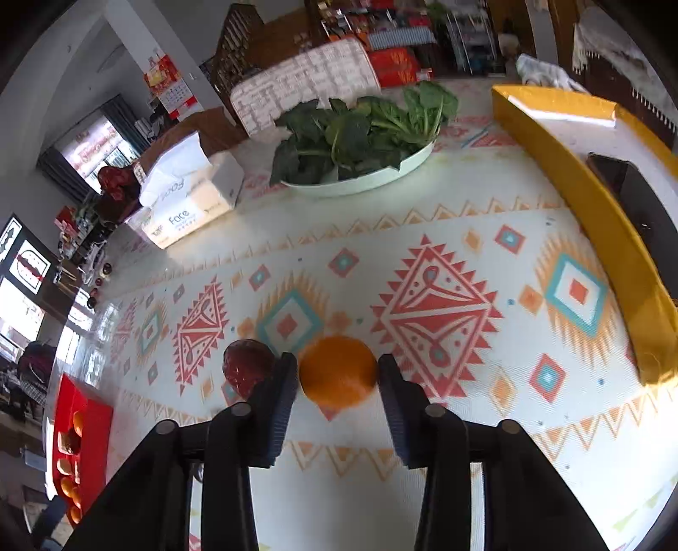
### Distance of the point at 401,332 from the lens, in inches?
5.3 in.

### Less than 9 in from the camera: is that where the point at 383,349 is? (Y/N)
Y.

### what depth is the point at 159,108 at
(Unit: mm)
1713 mm.

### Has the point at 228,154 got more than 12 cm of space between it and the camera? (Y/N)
Y.

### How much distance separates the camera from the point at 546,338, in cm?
9.9 cm.

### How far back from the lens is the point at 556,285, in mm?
109 mm.

